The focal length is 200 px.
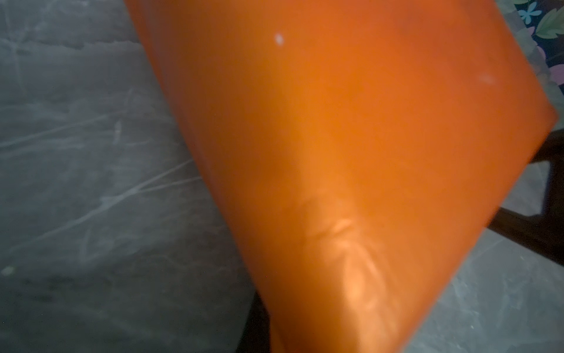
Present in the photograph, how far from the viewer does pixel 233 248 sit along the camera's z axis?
0.329ft

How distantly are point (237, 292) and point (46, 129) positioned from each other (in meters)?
0.109

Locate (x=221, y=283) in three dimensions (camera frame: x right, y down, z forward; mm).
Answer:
(-24, 47, 95)

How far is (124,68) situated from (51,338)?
11.3 centimetres

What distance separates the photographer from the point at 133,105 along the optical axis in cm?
10.0

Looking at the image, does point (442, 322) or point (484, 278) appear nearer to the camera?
point (442, 322)

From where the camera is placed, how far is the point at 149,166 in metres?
0.096

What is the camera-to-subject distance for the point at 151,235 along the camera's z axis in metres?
0.090

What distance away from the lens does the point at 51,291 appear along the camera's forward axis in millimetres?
74

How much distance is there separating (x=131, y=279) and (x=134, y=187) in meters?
0.037

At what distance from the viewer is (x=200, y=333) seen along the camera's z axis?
8.7 cm

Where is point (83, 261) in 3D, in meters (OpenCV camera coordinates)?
(-0.075, 0.031, 0.079)

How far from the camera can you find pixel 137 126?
9.8 cm

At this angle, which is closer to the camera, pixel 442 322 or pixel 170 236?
pixel 170 236

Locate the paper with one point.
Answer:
(335, 153)

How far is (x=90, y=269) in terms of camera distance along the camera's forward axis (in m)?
0.079

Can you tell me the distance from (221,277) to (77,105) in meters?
0.101

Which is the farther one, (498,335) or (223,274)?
(498,335)
